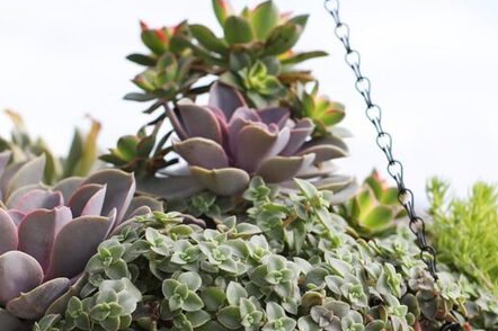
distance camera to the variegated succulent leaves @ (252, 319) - 71.3 cm.
